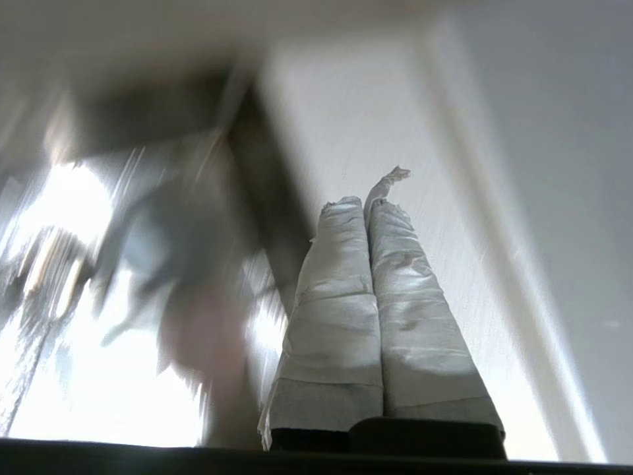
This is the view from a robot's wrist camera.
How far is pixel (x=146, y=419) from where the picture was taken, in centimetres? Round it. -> Its depth is about 49 cm.
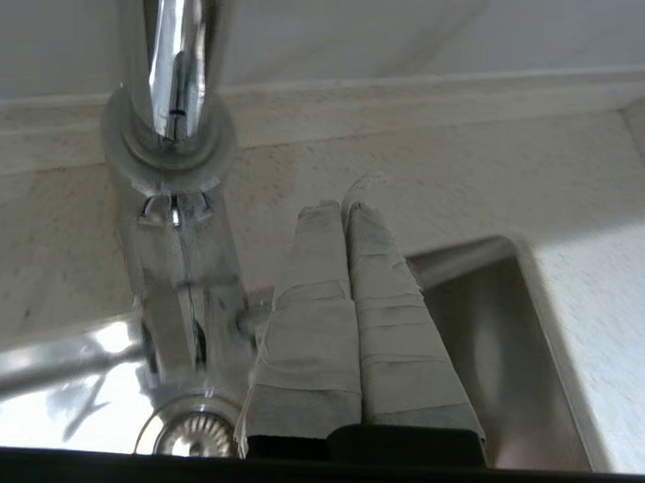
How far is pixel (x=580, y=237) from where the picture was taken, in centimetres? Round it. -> Its depth is about 39 cm.
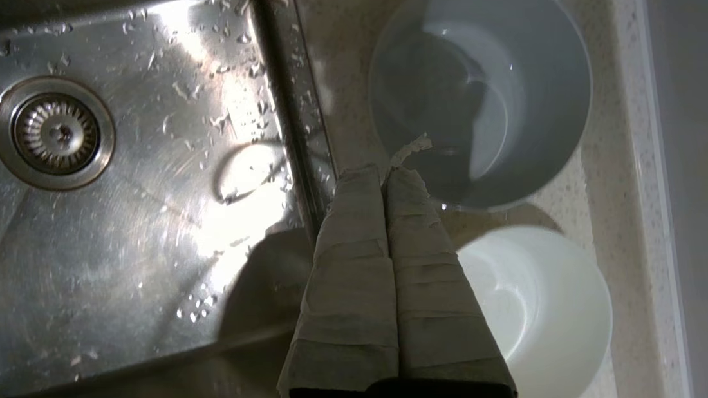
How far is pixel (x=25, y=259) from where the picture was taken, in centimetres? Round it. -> Its depth is about 43 cm.
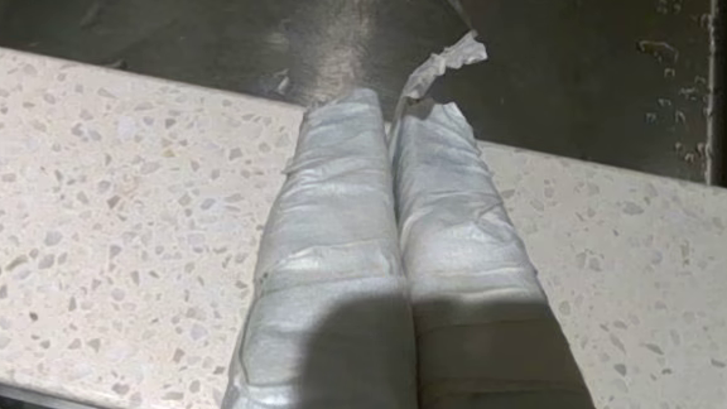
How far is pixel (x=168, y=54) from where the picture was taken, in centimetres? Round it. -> Its depth is about 52 cm.
